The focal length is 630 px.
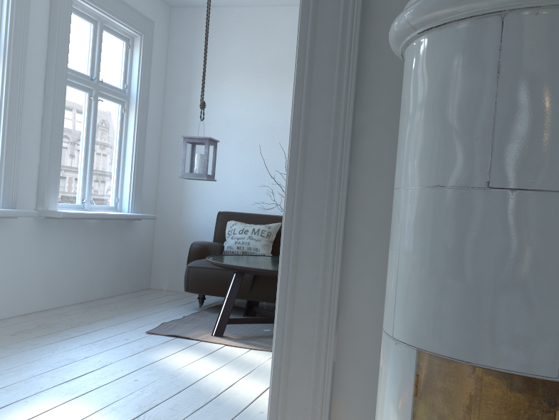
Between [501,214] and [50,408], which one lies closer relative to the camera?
[501,214]

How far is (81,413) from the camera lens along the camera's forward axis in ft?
8.35

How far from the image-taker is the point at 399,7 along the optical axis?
1.77 m

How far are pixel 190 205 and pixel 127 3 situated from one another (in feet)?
6.36

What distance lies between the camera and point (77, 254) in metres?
5.08

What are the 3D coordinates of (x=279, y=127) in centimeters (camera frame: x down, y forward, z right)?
(-78, 601, 0)

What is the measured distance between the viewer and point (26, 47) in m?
4.24

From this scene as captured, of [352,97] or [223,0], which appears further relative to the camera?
[223,0]

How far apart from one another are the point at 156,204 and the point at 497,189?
547cm

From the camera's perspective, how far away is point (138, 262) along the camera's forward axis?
607 cm

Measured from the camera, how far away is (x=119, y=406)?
8.72 ft

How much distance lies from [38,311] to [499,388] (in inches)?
165

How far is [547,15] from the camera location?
1079 mm

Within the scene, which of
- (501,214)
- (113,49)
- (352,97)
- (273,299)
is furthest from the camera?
(113,49)

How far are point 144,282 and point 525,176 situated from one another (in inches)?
216

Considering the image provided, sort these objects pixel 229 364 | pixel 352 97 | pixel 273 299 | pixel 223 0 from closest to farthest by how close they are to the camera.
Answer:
pixel 352 97 → pixel 229 364 → pixel 273 299 → pixel 223 0

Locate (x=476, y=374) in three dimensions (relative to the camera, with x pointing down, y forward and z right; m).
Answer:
(0.29, 1.12, 0.35)

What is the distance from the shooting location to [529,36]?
1094 mm

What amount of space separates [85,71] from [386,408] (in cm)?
450

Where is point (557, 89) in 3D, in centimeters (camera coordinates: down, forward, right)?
(-20, 107, 47)

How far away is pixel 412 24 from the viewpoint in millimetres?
1284

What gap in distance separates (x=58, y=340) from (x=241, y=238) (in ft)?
6.93

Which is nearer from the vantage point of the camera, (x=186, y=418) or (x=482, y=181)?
(x=482, y=181)
